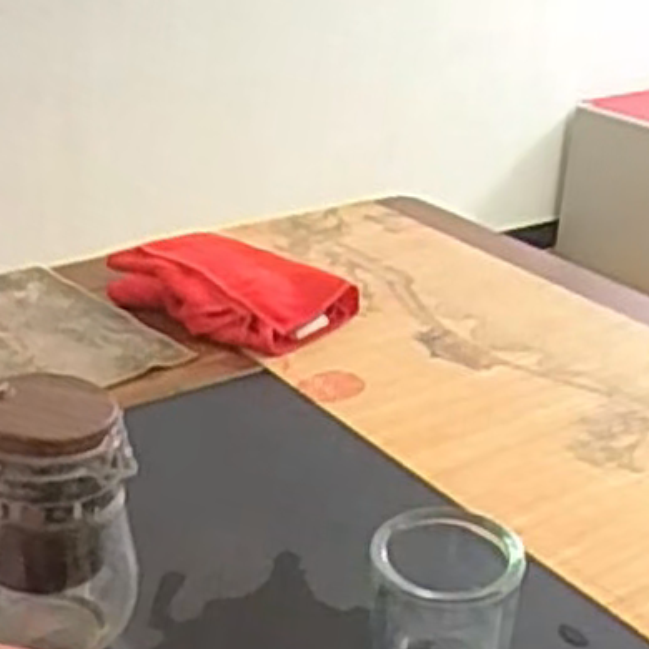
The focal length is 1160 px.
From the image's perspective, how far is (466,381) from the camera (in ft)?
2.848

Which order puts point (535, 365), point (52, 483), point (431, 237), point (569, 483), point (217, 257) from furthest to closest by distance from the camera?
point (431, 237)
point (217, 257)
point (535, 365)
point (569, 483)
point (52, 483)

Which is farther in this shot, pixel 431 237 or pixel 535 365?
pixel 431 237

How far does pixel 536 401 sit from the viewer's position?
2.751 ft

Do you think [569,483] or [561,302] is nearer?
[569,483]

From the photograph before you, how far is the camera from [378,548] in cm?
56.1

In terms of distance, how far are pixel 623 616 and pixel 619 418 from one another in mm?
214

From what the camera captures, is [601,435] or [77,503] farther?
[601,435]

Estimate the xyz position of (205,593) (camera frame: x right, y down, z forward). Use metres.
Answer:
(-0.068, 0.155, 0.655)

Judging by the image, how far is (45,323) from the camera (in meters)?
0.937

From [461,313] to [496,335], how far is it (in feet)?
0.156

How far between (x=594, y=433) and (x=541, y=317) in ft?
0.638

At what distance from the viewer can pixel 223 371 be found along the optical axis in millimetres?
897

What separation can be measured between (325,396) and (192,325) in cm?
13.7

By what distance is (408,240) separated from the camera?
1139 millimetres

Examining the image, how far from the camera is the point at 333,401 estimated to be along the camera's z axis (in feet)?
2.754

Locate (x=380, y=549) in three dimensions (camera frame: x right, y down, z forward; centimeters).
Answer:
(2.7, 11.0, 55.9)

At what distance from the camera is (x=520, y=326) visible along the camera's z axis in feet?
3.155

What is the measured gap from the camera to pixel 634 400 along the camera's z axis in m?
0.852

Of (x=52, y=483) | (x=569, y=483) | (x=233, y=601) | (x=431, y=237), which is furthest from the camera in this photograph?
(x=431, y=237)

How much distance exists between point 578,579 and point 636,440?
0.168m

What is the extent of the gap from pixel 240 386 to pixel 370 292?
206 millimetres

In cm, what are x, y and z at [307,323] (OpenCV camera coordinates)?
(-1.4, 0.0, 92.5)
